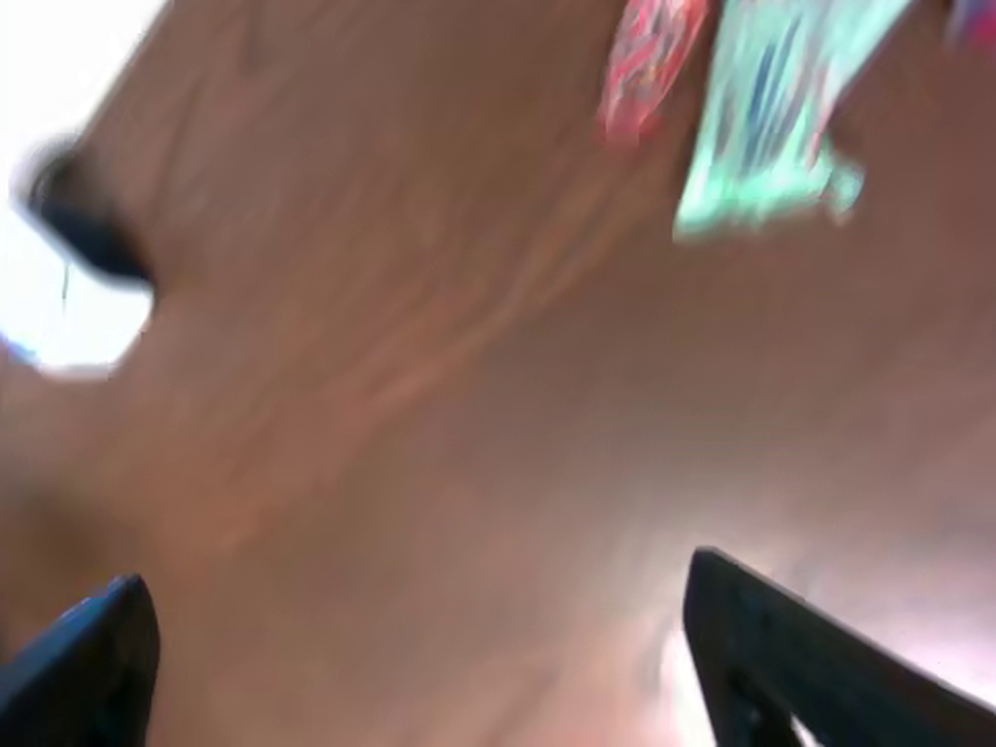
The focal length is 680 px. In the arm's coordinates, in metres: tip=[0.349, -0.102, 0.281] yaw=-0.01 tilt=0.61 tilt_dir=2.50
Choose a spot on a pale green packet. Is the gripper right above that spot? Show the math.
Pale green packet: at (795, 44)
Going straight down, the gripper lands at: (681, 394)
Error right in the picture ≈ 0.045 m
Error up in the picture ≈ 0.154 m
Picture right, in the arm's axes = (cos(yaw), sin(yaw)) = (cos(-0.01), sin(-0.01)) = (1.000, -0.010)
Picture up, in the arm's axes = (-sin(yaw), cos(yaw)) = (0.010, 1.000)
Move = error right · picture right + error up · picture up = 0.045 · (1.000, -0.010) + 0.154 · (0.010, 1.000) = (0.047, 0.154) m
New position = tip + move = (0.349, -0.102) + (0.047, 0.154) = (0.396, 0.052) m
Length of the move = √(0.047² + 0.154²) = 0.161 m
Lined up (within 0.02 m)? 0.161 ≥ 0.02, so no
